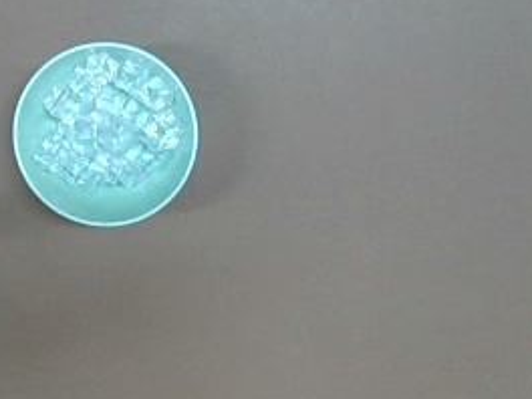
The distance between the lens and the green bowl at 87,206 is 0.596 m.
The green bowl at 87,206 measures 0.137 m across.
